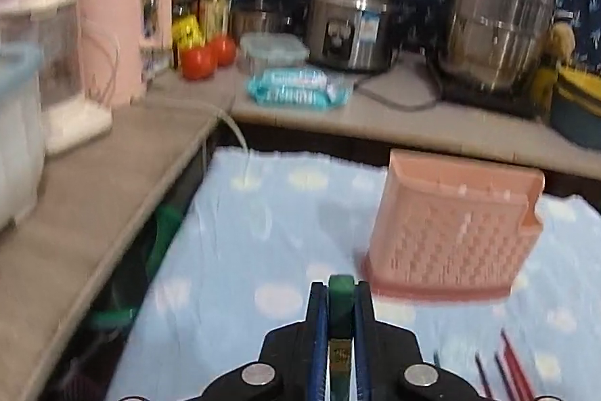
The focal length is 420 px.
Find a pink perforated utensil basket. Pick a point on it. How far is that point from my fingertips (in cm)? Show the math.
Where the fingertips would meet: at (339, 293), depth ≈ 13.1 cm
Pink perforated utensil basket: at (457, 226), depth ≈ 39.9 cm
Forward = object depth - fingertip depth = 39.9 - 13.1 = 26.8 cm
Right of the fingertips ≈ 11.7 cm
Down from the fingertips ≈ 0.6 cm
Total distance = sqrt(forward^2 + right^2 + down^2) = sqrt(26.8^2 + 11.7^2 + 0.6^2) = 29.2 cm
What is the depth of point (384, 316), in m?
0.42
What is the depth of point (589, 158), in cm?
84.3
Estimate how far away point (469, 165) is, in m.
0.44
